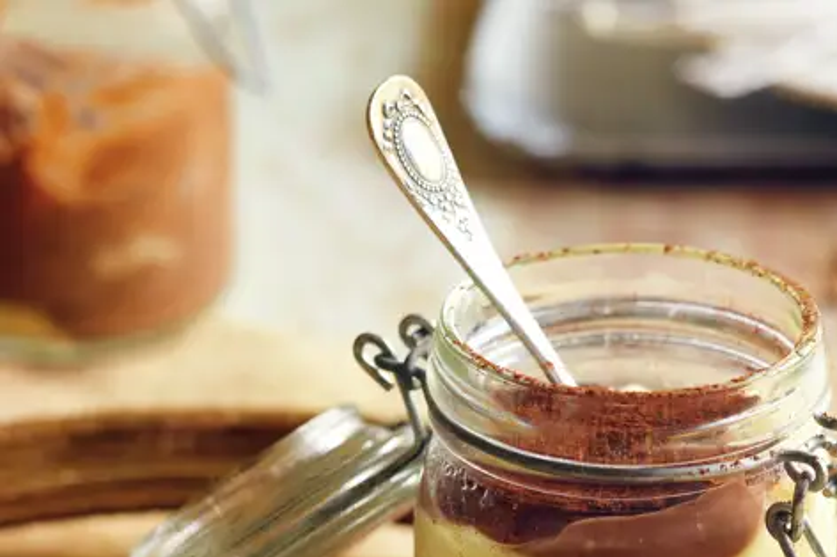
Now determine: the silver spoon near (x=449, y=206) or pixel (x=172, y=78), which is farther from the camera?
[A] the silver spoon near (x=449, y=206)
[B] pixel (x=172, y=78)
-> B
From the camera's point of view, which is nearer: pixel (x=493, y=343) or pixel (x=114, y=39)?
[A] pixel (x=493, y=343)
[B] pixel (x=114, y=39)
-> A
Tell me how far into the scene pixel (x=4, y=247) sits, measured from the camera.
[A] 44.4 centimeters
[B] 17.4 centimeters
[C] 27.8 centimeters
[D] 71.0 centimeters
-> D
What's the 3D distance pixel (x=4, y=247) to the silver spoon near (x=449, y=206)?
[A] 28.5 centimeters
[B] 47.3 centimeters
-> A
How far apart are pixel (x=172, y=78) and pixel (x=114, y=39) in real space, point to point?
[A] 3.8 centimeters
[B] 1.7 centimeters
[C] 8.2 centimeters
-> B
